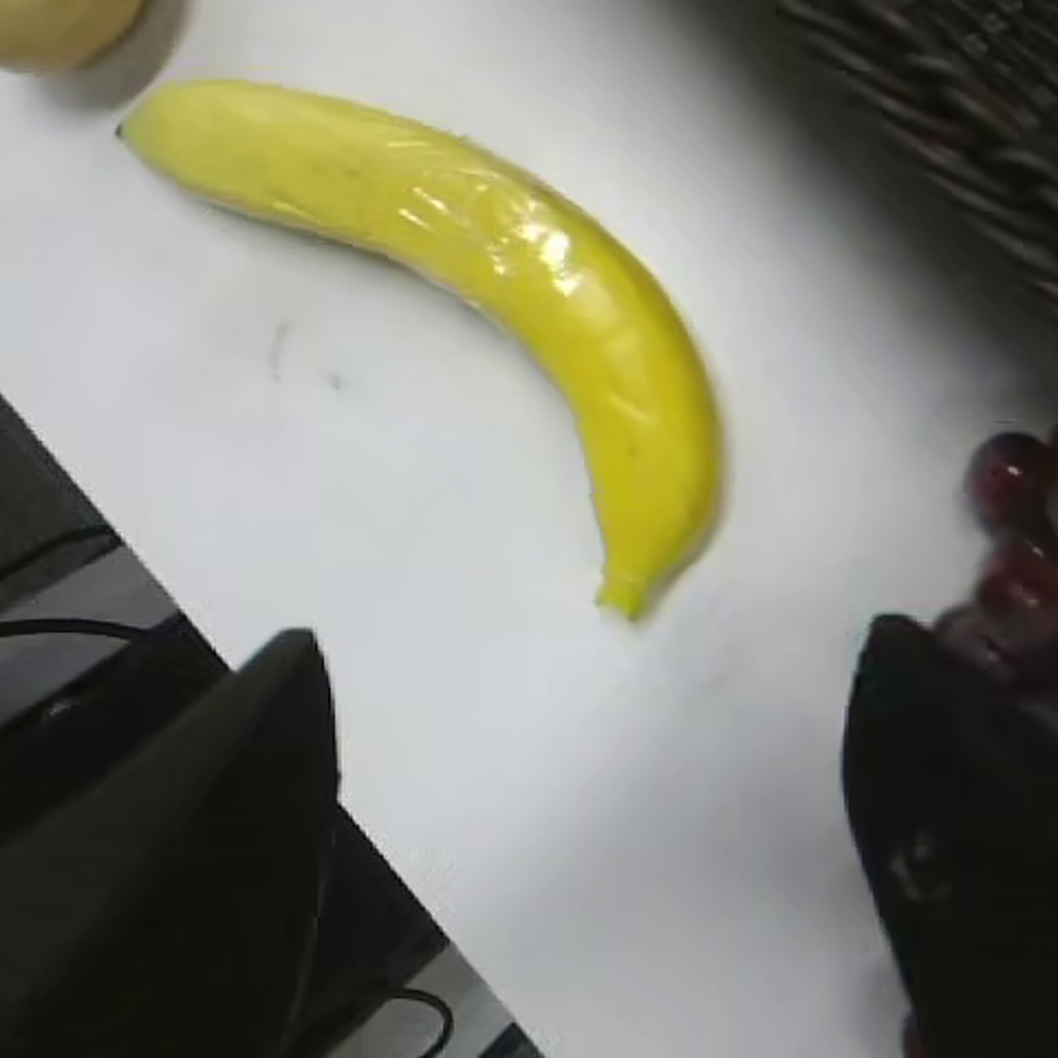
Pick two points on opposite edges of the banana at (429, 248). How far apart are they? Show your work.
Actual size ~ 14.6 cm
Edges: (262, 84), (714, 526)
Size in the image = sqrt((714 - 262)**2 + (526 - 84)**2) = 632 px
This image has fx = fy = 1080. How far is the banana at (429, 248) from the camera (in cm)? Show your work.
Distance = focal length * actual size / size in the image = 1080 * 14.6 / 632 = 24.9 cm
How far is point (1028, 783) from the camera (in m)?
0.086
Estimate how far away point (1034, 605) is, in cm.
20.9
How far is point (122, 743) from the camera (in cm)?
47.0
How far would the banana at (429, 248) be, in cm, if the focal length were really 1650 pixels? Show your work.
Distance = focal length * actual size / size in the image = 1650 * 14.6 / 632 = 38.1 cm
